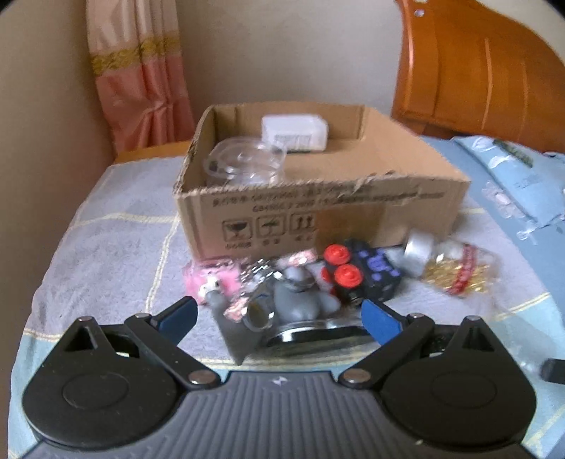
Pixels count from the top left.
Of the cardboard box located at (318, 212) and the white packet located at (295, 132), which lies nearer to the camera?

cardboard box

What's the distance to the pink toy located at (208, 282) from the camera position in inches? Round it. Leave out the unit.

7

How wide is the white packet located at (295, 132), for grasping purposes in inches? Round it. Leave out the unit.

3

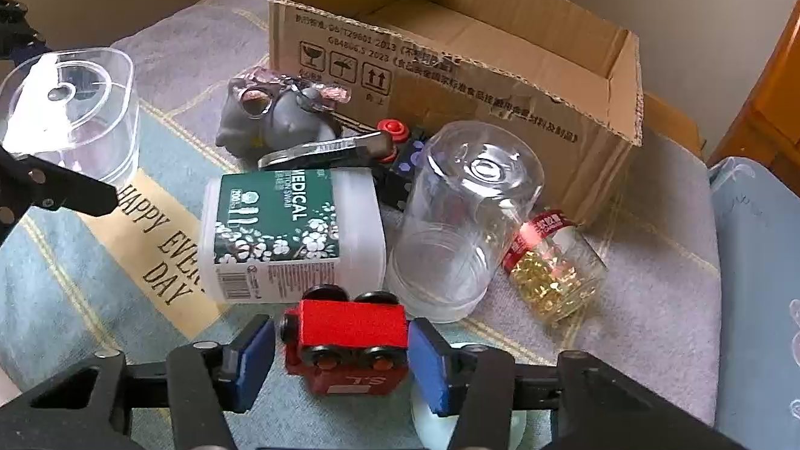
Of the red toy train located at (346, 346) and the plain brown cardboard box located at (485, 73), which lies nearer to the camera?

red toy train

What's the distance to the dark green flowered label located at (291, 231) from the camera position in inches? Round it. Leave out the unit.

8

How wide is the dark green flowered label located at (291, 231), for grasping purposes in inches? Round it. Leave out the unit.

2

